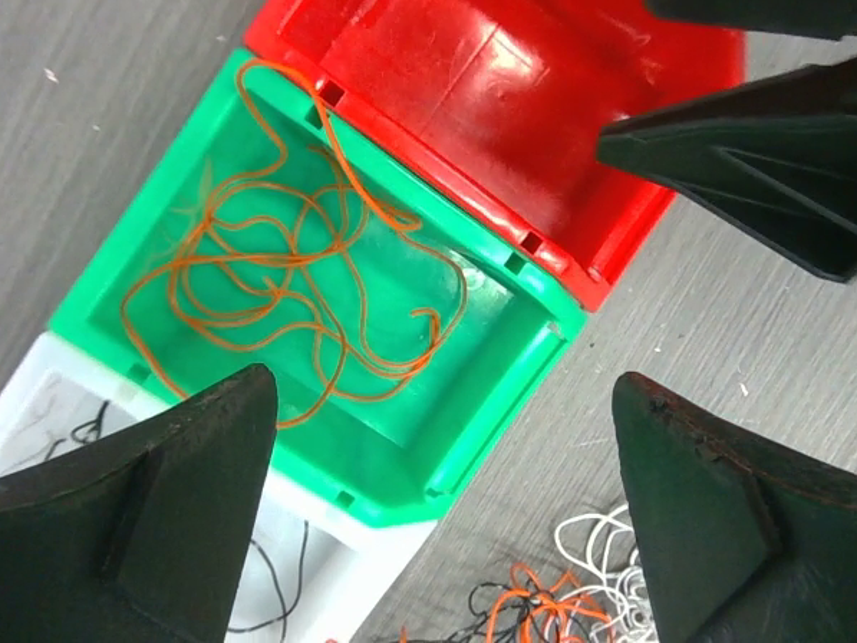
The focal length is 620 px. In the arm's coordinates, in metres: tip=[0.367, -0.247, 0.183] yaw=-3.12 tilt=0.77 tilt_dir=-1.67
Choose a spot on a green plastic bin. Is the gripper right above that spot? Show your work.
Green plastic bin: pixel (386, 457)
Where the gripper would land: (411, 302)
Error right in the picture: about -0.014 m
Error up in the picture: about -0.070 m
Picture right, in the arm's axes = (cos(yaw), sin(yaw)) = (cos(-3.12), sin(-3.12)) = (-1.000, -0.022)
Picture up, in the arm's axes = (-sin(yaw), cos(yaw)) = (0.022, -1.000)
Move = error right * picture right + error up * picture up = -0.014 * (-1.000, -0.022) + (-0.070) * (0.022, -1.000) = (0.012, 0.070) m
Target = tip + move = (0.367, -0.247) + (0.012, 0.070) = (0.379, -0.177) m
Distance to move = sqrt(0.012^2 + 0.070^2) = 0.071 m
Lined up (within 0.02 m)? 0.071 >= 0.02, so no
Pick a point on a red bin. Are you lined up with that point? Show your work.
Red bin: pixel (480, 55)
Where the gripper would land: (411, 302)
Error right in the picture: about 0.034 m
Error up in the picture: about 0.118 m
Picture right, in the arm's axes = (cos(yaw), sin(yaw)) = (cos(-3.12), sin(-3.12)) = (-1.000, -0.022)
Picture up, in the arm's axes = (-sin(yaw), cos(yaw)) = (0.022, -1.000)
Move = error right * picture right + error up * picture up = 0.034 * (-1.000, -0.022) + 0.118 * (0.022, -1.000) = (-0.031, -0.119) m
Target = tip + move = (0.367, -0.247) + (-0.031, -0.119) = (0.336, -0.366) m
Distance to move = sqrt((-0.031)^2 + (-0.119)^2) = 0.123 m
Lined up (within 0.02 m)? 0.123 >= 0.02, so no
